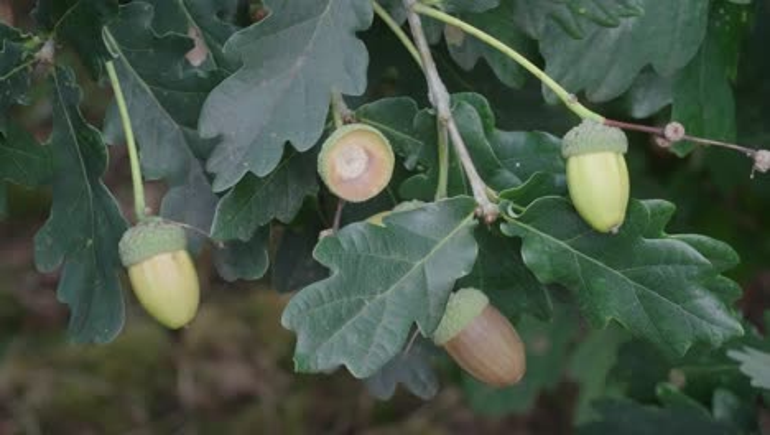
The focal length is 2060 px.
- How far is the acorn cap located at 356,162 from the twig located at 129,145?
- about 67 millimetres
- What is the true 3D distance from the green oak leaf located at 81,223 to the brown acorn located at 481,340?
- about 121 millimetres
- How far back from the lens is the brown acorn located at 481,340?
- about 543 millimetres
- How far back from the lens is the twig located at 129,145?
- about 561 millimetres
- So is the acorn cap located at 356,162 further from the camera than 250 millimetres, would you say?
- yes
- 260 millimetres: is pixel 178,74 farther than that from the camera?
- yes
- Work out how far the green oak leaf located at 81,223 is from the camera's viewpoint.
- about 581 millimetres
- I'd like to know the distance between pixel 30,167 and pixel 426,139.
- about 112 millimetres
